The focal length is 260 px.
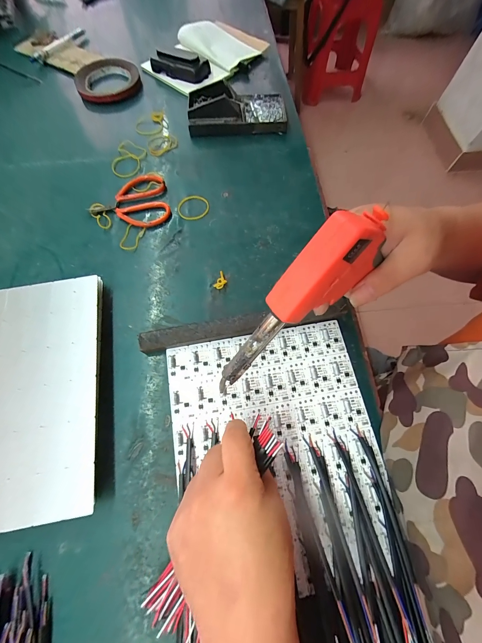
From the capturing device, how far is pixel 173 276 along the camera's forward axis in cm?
33.4

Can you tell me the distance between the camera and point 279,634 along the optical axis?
14.1 cm

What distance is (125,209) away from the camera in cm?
36.6

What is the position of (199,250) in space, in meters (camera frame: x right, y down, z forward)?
(-0.056, -0.096, 0.348)

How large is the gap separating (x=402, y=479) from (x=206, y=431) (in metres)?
0.180

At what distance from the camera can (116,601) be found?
222mm

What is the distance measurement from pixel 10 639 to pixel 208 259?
1.277 ft

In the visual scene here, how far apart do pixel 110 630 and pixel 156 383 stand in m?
0.203

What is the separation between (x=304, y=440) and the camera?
263mm

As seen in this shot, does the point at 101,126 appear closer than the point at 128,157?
No

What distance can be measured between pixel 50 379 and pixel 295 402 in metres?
0.256

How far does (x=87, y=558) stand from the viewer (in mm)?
232

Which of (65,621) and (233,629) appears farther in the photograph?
(65,621)

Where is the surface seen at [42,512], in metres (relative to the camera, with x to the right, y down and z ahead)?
(-0.173, 0.166, 0.224)

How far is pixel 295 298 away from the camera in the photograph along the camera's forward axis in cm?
17.9

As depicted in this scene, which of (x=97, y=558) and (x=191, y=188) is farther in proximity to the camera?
(x=191, y=188)

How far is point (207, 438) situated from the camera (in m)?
0.261

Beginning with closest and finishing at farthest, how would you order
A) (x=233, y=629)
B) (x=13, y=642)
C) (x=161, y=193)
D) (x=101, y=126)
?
(x=233, y=629) < (x=13, y=642) < (x=161, y=193) < (x=101, y=126)

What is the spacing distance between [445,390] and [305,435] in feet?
0.433

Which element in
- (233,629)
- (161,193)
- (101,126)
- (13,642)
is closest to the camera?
(233,629)

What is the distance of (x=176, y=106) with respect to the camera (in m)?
0.465

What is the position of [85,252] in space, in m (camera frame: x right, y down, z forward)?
(-0.212, -0.093, 0.350)

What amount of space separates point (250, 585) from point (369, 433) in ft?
0.583
